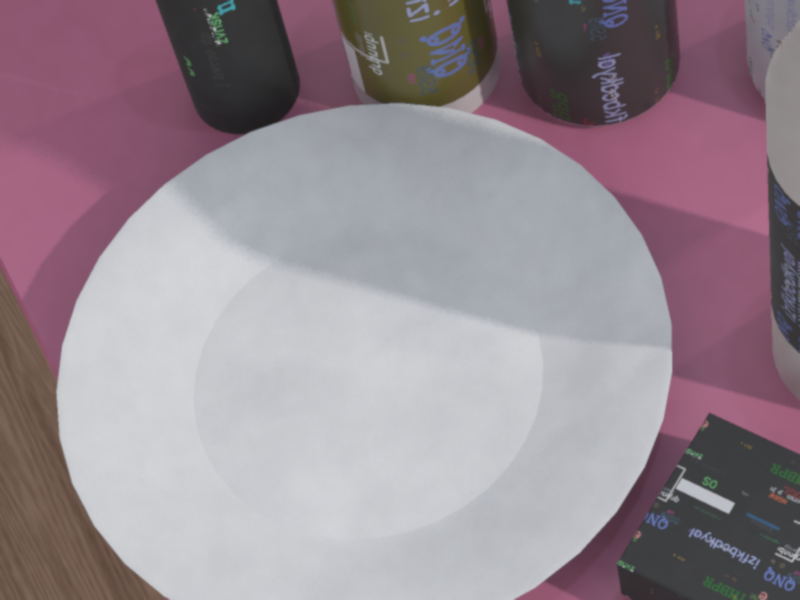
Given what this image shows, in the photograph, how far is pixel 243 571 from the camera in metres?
1.02

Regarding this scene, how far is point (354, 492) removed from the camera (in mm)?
1047

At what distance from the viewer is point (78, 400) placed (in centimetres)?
106.9

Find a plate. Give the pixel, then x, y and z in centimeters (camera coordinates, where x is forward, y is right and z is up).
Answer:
[365,364], at (107.8, -1.5, -2.8)

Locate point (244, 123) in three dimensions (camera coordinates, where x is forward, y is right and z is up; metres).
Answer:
(1.148, -0.071, 0.081)

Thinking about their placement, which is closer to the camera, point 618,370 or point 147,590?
point 618,370

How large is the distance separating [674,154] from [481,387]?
144mm

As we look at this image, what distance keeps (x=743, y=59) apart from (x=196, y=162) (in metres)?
0.25

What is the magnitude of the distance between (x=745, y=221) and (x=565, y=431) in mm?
131

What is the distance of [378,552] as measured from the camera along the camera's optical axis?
3.373 feet

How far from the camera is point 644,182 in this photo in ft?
3.64

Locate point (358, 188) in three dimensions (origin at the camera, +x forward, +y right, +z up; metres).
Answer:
(1.119, -0.019, 0.050)

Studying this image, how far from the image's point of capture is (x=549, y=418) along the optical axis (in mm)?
1049

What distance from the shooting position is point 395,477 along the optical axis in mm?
1047

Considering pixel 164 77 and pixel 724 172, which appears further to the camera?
pixel 164 77

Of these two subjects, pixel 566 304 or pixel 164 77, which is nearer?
pixel 566 304

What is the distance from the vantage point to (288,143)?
3.689ft
